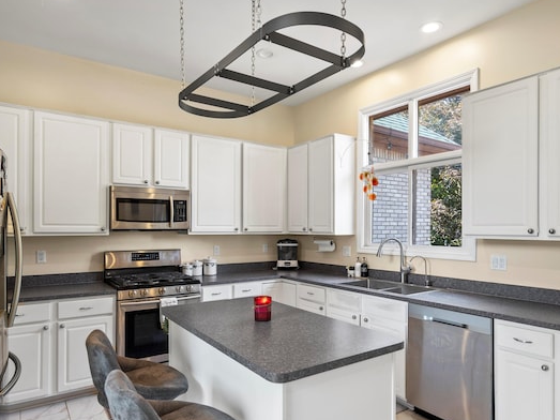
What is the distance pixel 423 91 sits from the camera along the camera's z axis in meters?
3.54

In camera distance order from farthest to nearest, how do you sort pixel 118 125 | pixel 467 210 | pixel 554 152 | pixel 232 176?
pixel 232 176 → pixel 118 125 → pixel 467 210 → pixel 554 152

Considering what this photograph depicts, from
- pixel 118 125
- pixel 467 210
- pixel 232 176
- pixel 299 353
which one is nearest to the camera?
pixel 299 353

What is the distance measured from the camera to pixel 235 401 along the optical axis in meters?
1.61

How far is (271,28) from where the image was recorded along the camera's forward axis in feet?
5.12

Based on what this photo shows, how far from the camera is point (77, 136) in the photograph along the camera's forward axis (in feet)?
11.2

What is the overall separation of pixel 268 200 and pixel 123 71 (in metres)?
2.06

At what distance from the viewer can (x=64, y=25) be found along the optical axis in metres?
3.15

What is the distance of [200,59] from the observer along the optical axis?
3.80m

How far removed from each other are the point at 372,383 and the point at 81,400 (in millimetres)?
2711

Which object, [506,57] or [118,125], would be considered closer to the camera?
[506,57]

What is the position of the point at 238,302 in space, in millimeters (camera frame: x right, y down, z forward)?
(-279, 621, 2506)

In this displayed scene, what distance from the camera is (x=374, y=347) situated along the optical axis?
156 cm

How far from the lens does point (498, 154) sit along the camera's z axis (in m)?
2.67

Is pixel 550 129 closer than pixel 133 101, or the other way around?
pixel 550 129

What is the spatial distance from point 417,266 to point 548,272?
108 centimetres

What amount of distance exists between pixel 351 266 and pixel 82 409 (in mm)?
2825

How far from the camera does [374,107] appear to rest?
13.2ft

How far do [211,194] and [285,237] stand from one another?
1.35m

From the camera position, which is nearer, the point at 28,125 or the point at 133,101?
the point at 28,125

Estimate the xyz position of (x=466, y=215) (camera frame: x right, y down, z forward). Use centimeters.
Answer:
(141, 5, 286)

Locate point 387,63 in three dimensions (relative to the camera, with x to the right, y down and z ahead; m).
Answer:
(1.07, -1.45, 3.84)

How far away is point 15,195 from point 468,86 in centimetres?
387
